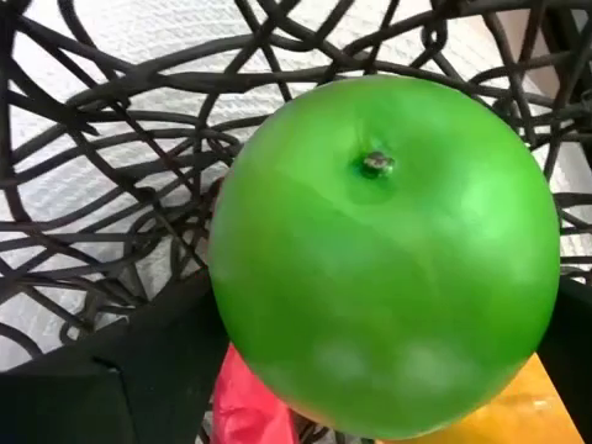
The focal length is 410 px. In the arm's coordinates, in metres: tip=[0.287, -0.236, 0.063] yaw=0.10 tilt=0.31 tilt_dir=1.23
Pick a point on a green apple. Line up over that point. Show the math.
Green apple: pixel (382, 247)
Where the gripper would land: (390, 291)
Gap right in the image ≈ -0.010 m
Gap up in the image ≈ 0.017 m
Image right, in the arm's axes = (cos(yaw), sin(yaw)) = (cos(0.10), sin(0.10)) = (0.995, 0.100)
Image up, in the arm's axes = (-sin(yaw), cos(yaw)) = (-0.100, 0.995)
Move = gap right · image right + gap up · image up = -0.010 · (0.995, 0.100) + 0.017 · (-0.100, 0.995) = (-0.012, 0.016) m
Target = tip + move = (0.287, -0.236) + (-0.012, 0.016) = (0.275, -0.220) m
Length of the move = √((-0.012)² + 0.016²) = 0.02000 m
Lined up to begin with (within 0.02 m)? 0.02000 ≥ 0.02, so no
